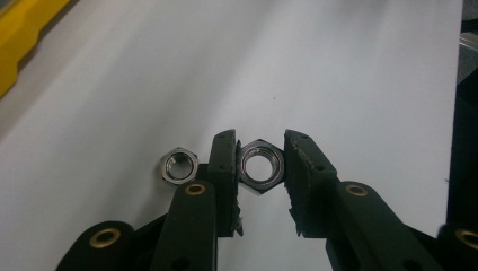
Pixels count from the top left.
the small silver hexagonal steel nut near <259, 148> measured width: 1.9 centimetres
